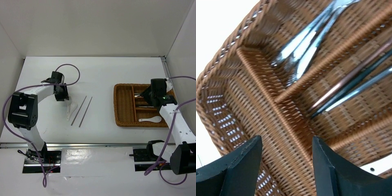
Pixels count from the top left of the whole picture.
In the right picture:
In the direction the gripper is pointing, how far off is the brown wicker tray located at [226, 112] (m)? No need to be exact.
0.13 m
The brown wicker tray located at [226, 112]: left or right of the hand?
left
